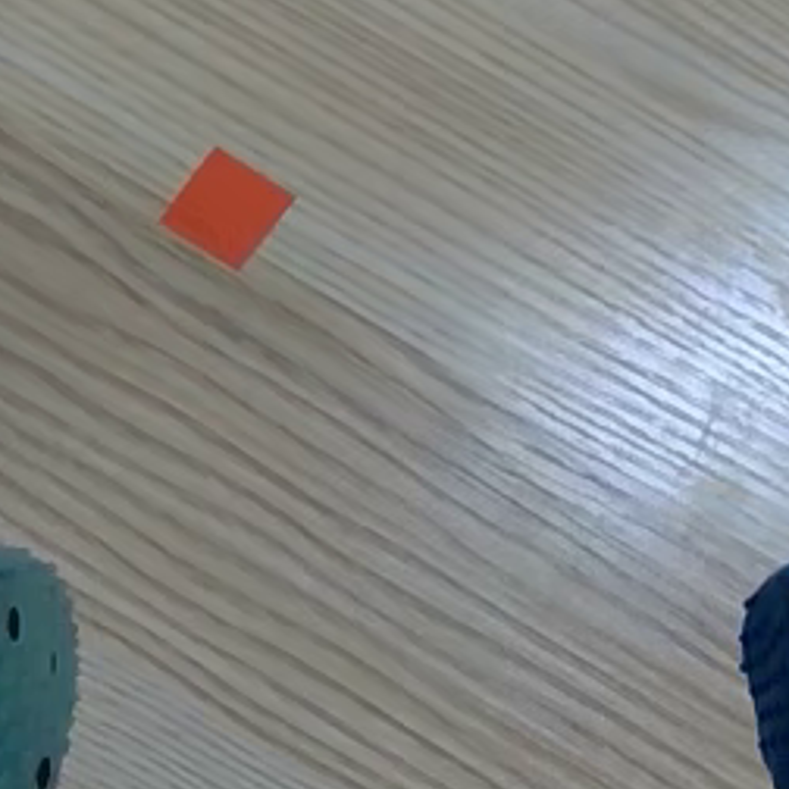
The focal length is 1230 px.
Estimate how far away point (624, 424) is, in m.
0.258
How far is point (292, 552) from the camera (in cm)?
24.3
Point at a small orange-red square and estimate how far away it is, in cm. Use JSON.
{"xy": [230, 208], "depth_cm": 25.2}
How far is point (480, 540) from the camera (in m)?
0.251
